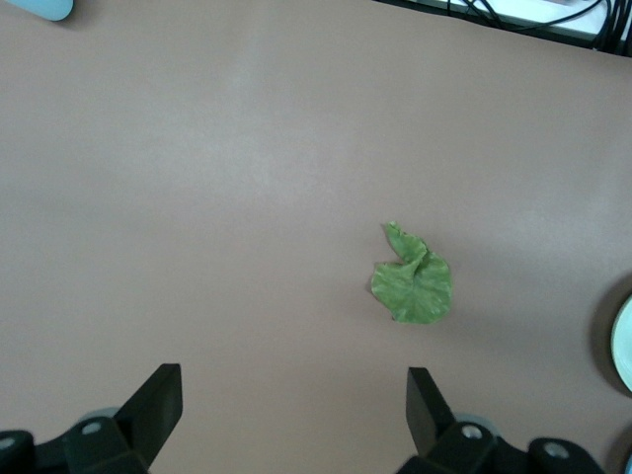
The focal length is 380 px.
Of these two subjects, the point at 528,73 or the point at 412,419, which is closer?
the point at 412,419

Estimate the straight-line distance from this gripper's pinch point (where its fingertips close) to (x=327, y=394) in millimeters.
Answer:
436

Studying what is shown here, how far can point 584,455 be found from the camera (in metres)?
0.10

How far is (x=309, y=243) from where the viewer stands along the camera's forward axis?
547 mm

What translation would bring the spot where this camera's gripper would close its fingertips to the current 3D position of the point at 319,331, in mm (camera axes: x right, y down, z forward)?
(11, 69, 394)

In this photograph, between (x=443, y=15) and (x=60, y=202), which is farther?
(x=60, y=202)

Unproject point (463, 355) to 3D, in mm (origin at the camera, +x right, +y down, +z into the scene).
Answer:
(207, 163, 545)

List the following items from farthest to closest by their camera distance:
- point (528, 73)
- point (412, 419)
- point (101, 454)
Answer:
point (528, 73) → point (412, 419) → point (101, 454)

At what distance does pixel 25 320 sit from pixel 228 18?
1.814 feet

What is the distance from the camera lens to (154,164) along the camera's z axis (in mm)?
555

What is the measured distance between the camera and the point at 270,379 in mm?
572

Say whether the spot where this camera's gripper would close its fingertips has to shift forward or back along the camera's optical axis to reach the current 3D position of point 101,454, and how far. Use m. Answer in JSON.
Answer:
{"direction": "back", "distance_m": 0.069}

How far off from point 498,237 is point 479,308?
0.10 m

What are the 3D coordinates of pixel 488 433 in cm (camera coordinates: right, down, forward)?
(4.7, 5.3, 10.5)

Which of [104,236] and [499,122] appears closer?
[499,122]

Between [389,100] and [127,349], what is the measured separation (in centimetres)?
53.4

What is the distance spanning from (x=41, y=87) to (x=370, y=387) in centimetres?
65.4

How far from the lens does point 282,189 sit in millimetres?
543

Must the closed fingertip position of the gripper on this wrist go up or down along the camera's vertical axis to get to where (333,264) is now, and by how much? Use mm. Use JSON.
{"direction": "up", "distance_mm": 30}

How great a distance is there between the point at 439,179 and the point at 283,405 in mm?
401

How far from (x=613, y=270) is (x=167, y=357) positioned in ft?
2.14

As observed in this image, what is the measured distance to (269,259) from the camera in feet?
1.82

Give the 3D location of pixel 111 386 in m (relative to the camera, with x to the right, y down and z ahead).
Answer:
(-0.326, 0.228, 0.594)

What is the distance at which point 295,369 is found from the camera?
0.57 m

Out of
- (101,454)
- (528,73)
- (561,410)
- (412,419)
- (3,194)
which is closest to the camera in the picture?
(101,454)

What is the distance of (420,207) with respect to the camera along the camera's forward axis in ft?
1.74

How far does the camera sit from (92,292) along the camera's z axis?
58.2cm
